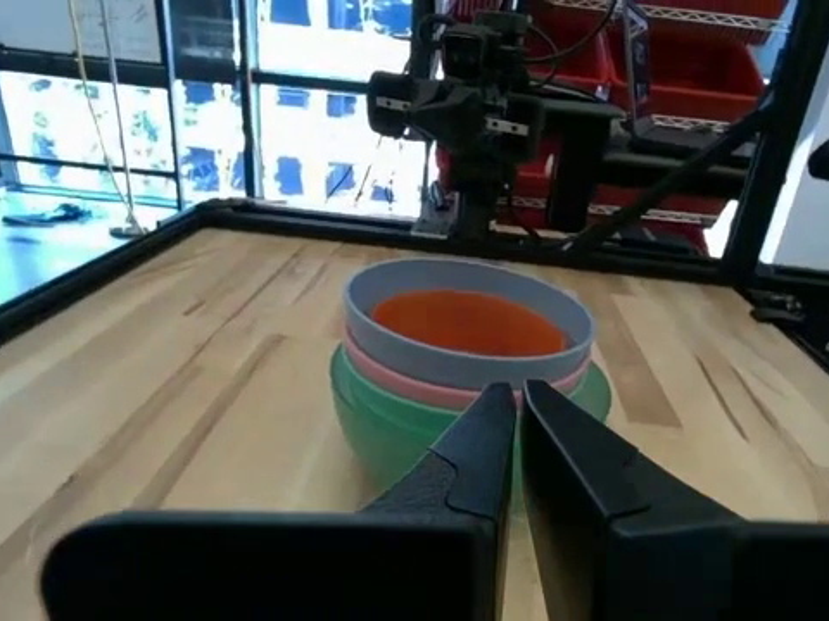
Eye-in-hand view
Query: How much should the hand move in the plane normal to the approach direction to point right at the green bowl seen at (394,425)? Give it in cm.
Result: You'd move 4.1 cm left and 8.1 cm down.
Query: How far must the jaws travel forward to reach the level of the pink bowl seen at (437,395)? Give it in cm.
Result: About 12.5 cm.
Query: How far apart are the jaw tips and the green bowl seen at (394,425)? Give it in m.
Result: 0.158 m.
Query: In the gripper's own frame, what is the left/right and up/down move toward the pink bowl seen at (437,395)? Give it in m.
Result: Move 0.020 m left and 0.063 m down.
